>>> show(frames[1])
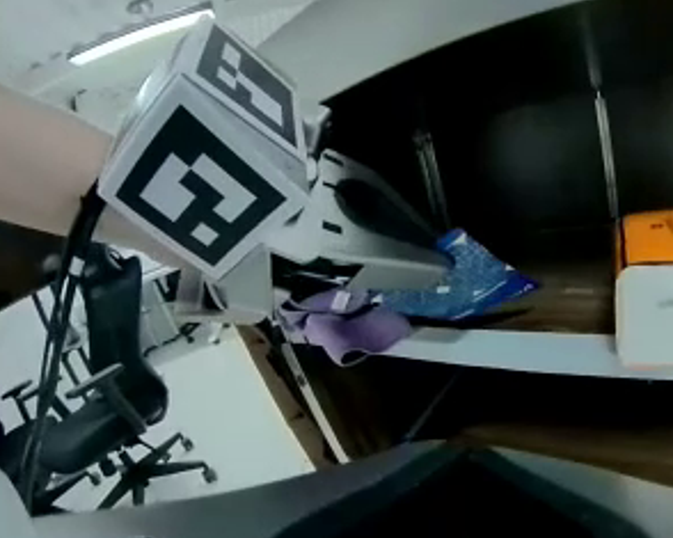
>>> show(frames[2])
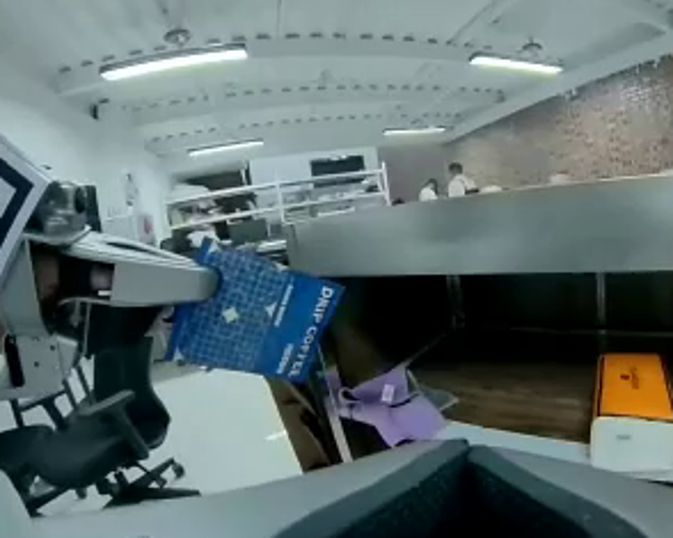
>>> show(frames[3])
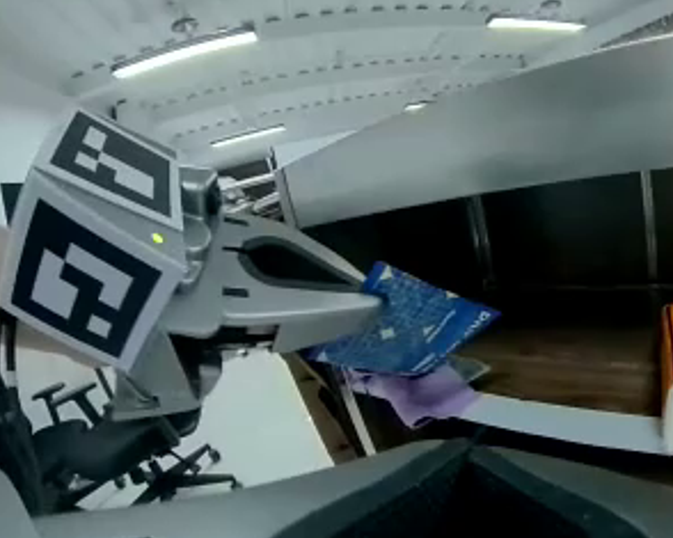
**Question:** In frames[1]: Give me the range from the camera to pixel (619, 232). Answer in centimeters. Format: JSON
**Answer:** {"result_cm": 22.3}

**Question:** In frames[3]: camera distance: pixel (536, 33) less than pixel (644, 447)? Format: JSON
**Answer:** {"result": false}

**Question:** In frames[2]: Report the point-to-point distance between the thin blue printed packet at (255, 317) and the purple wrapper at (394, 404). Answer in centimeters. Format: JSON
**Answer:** {"result_cm": 29.8}

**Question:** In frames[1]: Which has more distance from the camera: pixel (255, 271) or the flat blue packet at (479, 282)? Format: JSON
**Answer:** {"result": "flat blue packet at (479, 282)"}

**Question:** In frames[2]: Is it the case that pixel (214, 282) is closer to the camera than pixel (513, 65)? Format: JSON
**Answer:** {"result": true}

